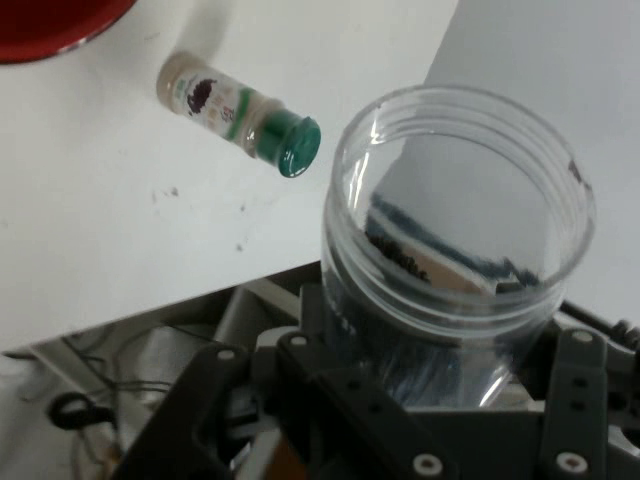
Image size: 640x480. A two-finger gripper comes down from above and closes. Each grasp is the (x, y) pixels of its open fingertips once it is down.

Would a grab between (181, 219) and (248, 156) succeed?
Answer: No

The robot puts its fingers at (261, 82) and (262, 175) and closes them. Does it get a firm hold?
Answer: Yes

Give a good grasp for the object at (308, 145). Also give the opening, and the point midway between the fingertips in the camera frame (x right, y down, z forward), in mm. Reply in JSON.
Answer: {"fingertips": [[242, 173], [286, 82]], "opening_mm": 60, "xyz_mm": [-34, -66, 362]}

